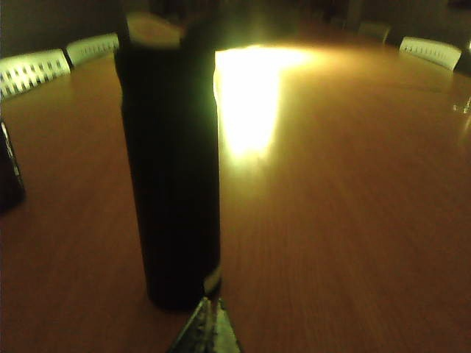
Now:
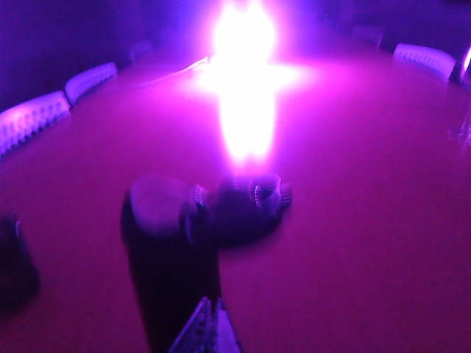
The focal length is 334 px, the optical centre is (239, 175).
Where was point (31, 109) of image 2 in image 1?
[30, 61]
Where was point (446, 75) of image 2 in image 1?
[451, 66]
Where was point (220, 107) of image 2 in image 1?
[222, 77]
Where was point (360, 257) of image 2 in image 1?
[359, 196]
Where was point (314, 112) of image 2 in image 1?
[318, 86]
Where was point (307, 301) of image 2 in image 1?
[302, 227]
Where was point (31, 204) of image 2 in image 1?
[23, 138]
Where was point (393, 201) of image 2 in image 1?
[394, 156]
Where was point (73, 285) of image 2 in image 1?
[61, 202]
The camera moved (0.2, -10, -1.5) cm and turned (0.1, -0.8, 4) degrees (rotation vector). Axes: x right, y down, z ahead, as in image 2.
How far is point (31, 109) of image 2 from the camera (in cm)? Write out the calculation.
In image 1: (30, 61)
Lens distortion: small
Without the rotation = (30, 61) rotated by (-0.1, 0.8, -4) degrees = (29, 77)
Disparity in y = 77 - 109 = -32 px
Pixels from centre = 77 - 175 = -98 px
Depth = (focal length * move down - pixels from centre * move ahead) / disparity = (334 * (-10) - (-98) * (-1.5)) / (-32) = (-3340 - 147) / (-32) = -3487 / (-32) = 109.0 cm
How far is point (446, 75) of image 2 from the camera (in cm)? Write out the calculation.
In image 1: (451, 66)
Lens distortion: small
Without the rotation = (451, 66) rotated by (-0.1, 0.8, -4) degrees = (449, 51)
Disparity in y = 51 - 75 = -24 px
Pixels from centre = 51 - 175 = -124 px
Depth = (focal length * move down - pixels from centre * move ahead) / disparity = (334 * (-10) - (-124) * (-1.5)) / (-24) = (-3340 - 186) / (-24) = -3526 / (-24) = 146.9 cm
